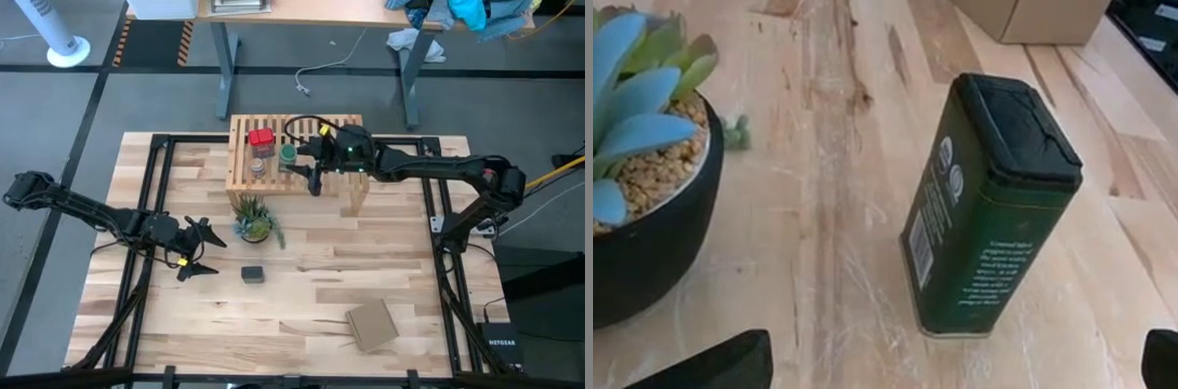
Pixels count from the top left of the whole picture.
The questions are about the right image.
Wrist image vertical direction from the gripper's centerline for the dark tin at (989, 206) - Up
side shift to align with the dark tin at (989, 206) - Right by 0.017 m
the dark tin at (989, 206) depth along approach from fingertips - 0.063 m
